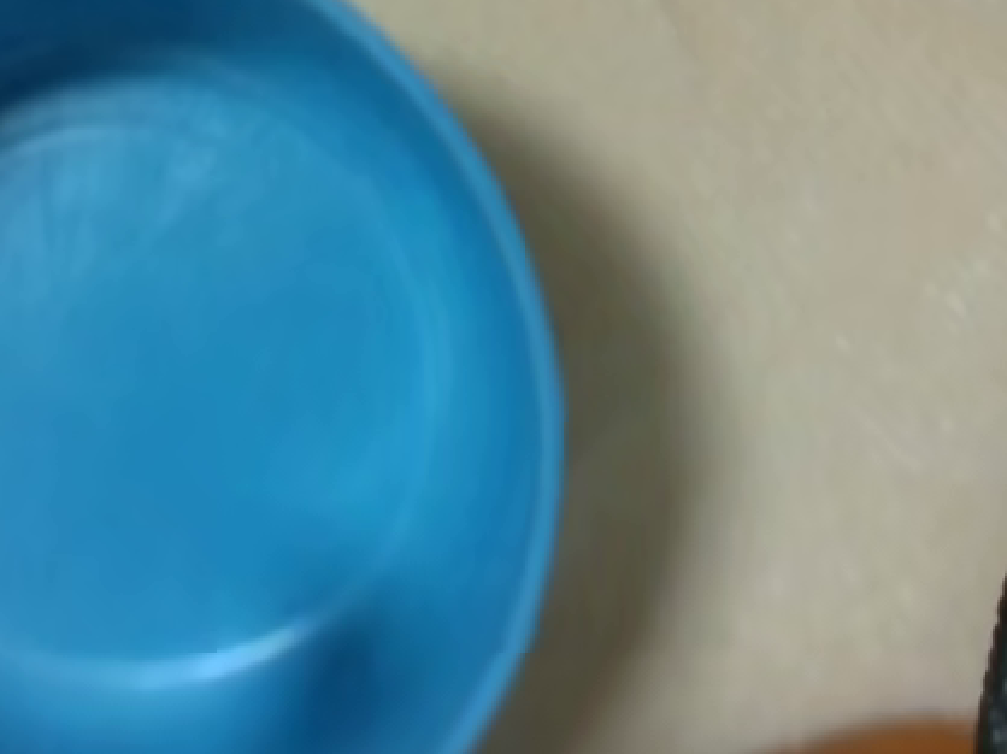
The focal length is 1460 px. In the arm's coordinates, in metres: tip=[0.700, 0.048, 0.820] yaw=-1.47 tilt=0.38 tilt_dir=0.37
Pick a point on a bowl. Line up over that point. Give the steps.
Bowl: pixel (73, 304)
Going straight down, the gripper lands at: (430, 529)
Gap right in the picture ≈ -0.049 m
Gap up in the picture ≈ 0.027 m
Picture right, in the arm's axes = (cos(yaw), sin(yaw)) = (cos(-1.47), sin(-1.47)) = (0.101, -0.995)
Picture up, in the arm's axes = (-sin(yaw), cos(yaw)) = (0.995, 0.101)
Move = gap right × picture right + gap up × picture up = -0.049 × (0.101, -0.995) + 0.027 × (0.995, 0.101) = (0.022, 0.051) m
Goal = tip + move = (0.700, 0.048) + (0.022, 0.051) = (0.722, 0.099) m
Length of the move = √(0.022² + 0.051²) = 0.056 m
Already lined up (within 0.02 m)? 0.056 ≥ 0.02, so no
